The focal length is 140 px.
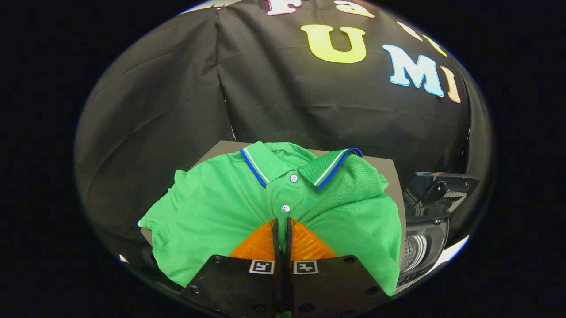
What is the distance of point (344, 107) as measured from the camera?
616 mm

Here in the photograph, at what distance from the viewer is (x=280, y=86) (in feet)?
1.96

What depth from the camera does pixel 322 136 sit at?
2.485ft

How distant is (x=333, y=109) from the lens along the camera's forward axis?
0.64 meters

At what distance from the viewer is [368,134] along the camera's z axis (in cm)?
66.0

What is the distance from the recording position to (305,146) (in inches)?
32.51

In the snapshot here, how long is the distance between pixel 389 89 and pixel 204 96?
88.0 cm

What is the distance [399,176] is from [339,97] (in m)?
0.71

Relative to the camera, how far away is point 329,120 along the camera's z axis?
0.68 metres

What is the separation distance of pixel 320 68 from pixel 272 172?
635 millimetres

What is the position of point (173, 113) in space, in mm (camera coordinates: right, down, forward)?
(-448, -222, 391)

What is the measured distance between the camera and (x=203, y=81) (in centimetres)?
45.0

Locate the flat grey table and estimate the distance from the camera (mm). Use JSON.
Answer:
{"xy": [389, 170], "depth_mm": 192}

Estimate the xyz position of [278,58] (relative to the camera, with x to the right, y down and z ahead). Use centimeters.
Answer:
(-4.1, -55.5, 49.1)

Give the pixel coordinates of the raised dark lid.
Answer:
(442, 187)

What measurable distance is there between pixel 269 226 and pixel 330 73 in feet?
2.33

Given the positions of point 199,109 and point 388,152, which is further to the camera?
point 388,152

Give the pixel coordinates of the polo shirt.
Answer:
[212, 216]

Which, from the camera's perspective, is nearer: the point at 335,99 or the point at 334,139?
the point at 335,99

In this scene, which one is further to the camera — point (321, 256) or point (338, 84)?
point (338, 84)

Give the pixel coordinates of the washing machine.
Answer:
[425, 238]
